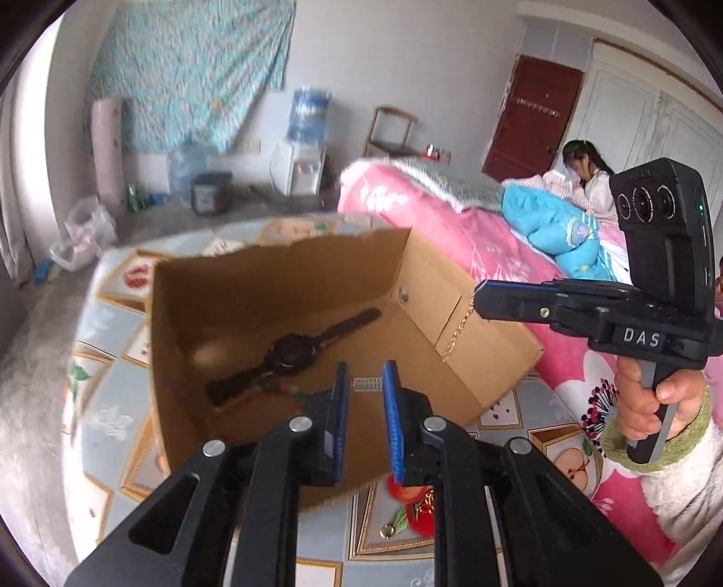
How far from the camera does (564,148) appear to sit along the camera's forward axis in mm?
1122

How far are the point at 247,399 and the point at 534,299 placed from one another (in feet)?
0.814

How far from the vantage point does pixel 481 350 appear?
0.921 ft

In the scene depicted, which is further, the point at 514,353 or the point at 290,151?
the point at 290,151

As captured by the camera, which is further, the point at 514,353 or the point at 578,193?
the point at 578,193

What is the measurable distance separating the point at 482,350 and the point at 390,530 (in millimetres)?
205

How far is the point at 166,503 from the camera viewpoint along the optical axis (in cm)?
4.1

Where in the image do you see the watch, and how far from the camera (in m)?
(289, 358), 0.270 m

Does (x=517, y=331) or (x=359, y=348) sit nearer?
(x=517, y=331)

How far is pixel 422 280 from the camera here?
1.120ft

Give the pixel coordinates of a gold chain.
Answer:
(458, 329)

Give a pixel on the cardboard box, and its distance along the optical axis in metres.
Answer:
(476, 353), 0.287 metres

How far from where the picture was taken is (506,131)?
7.196ft

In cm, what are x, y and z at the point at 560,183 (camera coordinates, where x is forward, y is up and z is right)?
(87.5, 46.7, 81.7)

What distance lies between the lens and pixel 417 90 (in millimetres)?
1777

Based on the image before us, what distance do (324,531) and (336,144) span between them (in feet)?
7.081

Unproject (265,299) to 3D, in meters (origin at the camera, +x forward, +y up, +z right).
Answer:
(0.287, -0.006, -0.102)

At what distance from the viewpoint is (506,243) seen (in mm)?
613

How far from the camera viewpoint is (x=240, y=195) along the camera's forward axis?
1695mm

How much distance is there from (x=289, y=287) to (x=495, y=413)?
0.277m
